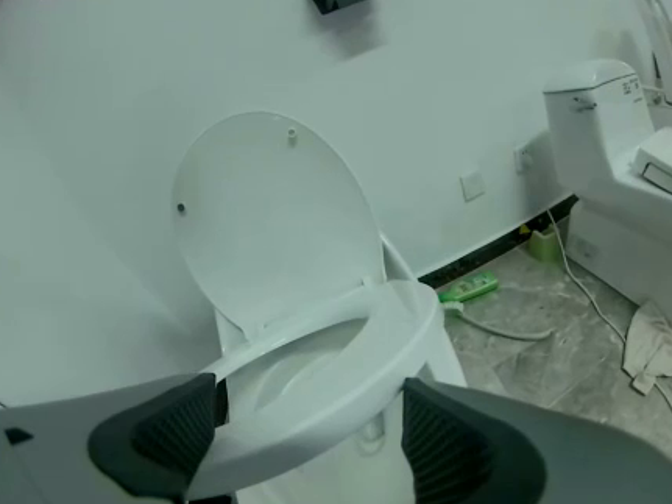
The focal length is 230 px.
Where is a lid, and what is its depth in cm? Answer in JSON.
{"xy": [276, 230], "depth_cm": 42.5}
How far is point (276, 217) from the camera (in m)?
0.42
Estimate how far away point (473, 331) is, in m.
0.67
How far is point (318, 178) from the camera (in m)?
0.39
